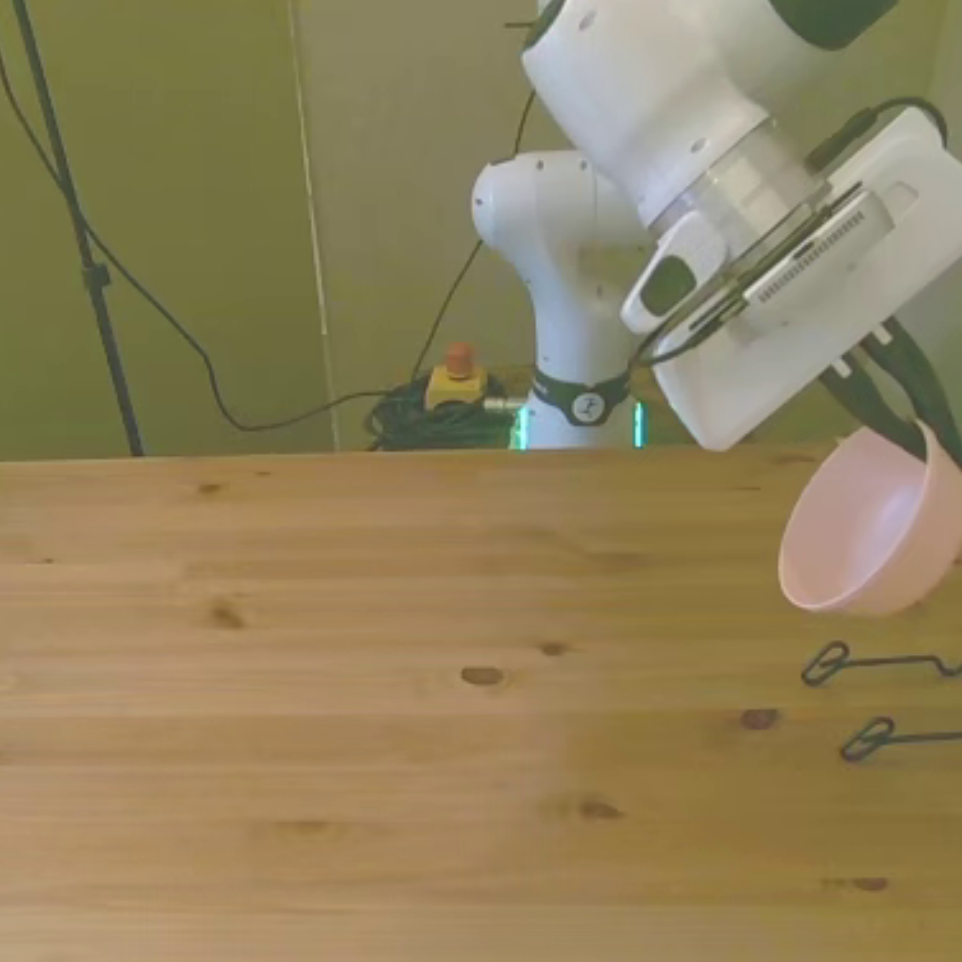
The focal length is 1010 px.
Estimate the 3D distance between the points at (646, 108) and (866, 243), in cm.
13.9
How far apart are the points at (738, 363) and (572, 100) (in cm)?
16.9
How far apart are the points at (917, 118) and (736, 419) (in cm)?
18.3
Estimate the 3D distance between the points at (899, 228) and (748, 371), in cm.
10.5
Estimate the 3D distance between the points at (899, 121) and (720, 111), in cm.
10.1
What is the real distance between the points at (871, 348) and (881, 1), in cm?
18.0
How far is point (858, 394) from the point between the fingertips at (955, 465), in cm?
7.1
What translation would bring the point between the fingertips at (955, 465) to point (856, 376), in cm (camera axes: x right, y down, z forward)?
-6.1, -4.9, -1.1
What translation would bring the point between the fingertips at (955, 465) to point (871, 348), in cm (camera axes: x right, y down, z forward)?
-5.4, -6.4, -1.5
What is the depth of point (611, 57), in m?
0.523
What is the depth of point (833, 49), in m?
0.562
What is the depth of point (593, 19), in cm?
52.3
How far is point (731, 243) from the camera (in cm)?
53.4
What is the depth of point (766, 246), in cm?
54.0
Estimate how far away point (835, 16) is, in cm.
53.5
